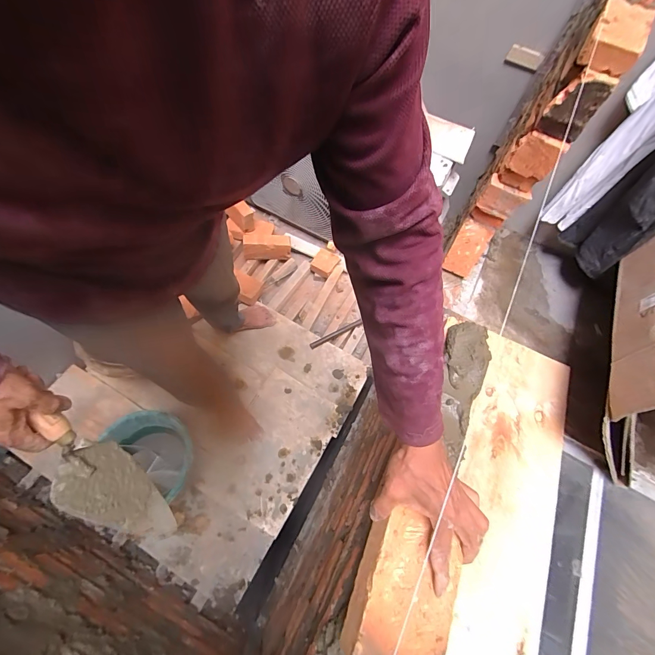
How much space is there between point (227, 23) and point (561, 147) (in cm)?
87.0

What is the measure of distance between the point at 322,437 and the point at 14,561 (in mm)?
767

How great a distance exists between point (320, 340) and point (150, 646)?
91.3cm

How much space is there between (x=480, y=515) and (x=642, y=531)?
3.651ft

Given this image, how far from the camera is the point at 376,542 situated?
38.9cm

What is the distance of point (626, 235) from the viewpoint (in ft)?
3.577

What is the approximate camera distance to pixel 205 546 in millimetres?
996

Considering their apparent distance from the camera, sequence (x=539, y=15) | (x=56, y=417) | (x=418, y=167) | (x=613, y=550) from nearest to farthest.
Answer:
(x=418, y=167) → (x=56, y=417) → (x=539, y=15) → (x=613, y=550)

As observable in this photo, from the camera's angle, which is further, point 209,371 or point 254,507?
point 209,371

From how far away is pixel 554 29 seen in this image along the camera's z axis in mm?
888

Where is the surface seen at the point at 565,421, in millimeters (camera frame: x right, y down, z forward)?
(815, 323, 1163)

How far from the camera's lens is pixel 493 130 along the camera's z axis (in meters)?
1.196

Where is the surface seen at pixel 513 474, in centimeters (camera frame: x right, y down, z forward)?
(57.4, 45.5, 104.7)

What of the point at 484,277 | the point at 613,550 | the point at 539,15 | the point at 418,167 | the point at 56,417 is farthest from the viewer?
the point at 484,277

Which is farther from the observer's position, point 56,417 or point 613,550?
point 613,550

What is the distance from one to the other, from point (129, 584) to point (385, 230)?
3.481ft

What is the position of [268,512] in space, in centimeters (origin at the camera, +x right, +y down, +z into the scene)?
(-17.9, 56.5, 103.6)

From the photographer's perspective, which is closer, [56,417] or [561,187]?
[56,417]

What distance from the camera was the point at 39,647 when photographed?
1.660 feet

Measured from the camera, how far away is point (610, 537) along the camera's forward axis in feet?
3.346

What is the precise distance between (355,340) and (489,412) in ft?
1.725

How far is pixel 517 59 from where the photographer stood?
97.6 centimetres

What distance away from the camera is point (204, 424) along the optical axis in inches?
46.56
